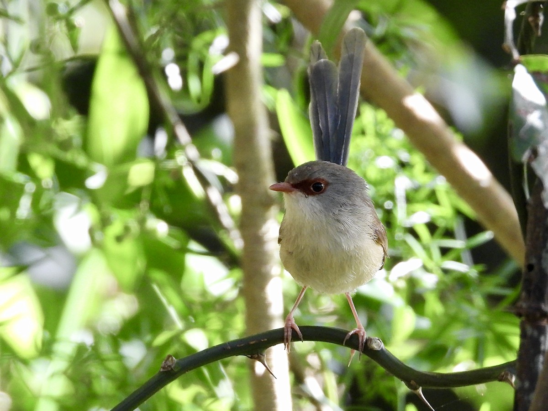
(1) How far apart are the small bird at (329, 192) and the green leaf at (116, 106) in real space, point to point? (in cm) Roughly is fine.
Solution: Just about 12 cm.
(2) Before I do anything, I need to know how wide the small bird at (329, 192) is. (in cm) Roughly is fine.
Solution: I'd put it at 4 cm.
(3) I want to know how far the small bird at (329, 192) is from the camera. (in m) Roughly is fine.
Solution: The small bird at (329, 192) sits about 0.35 m away.
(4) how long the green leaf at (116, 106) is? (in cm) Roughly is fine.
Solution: Best guess, 6 cm.
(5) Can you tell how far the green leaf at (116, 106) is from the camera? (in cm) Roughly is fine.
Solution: That's 42 cm.
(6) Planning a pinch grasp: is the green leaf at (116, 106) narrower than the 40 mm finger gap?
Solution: yes
